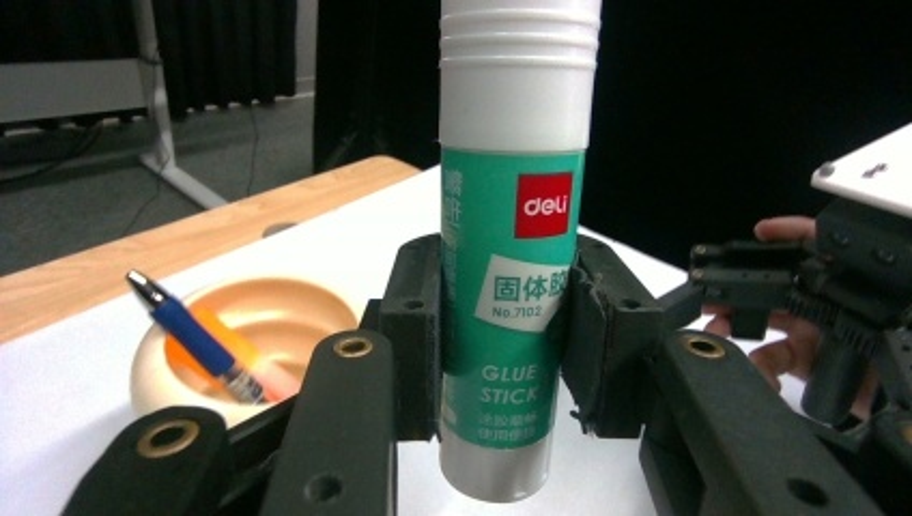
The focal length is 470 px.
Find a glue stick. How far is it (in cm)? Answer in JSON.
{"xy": [517, 48], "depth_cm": 7.4}
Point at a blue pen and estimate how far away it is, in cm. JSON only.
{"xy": [168, 312], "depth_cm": 18.3}
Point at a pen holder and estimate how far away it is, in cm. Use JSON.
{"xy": [282, 312], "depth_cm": 24.7}
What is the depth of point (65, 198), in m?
1.42
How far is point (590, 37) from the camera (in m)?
0.08
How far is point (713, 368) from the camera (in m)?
0.07
